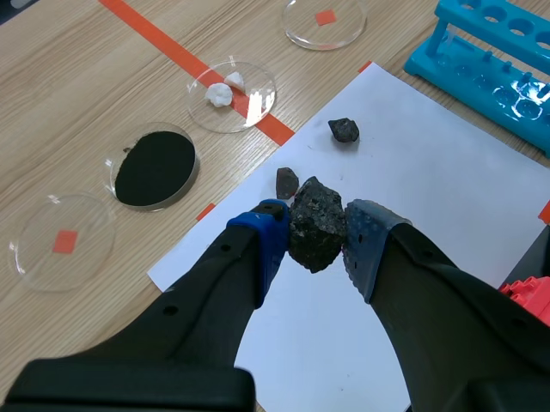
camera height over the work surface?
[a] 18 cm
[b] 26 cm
b
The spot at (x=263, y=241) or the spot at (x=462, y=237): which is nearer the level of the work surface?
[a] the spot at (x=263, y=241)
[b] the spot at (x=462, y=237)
b
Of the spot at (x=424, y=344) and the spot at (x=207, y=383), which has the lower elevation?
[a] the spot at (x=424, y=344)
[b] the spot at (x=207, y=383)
a
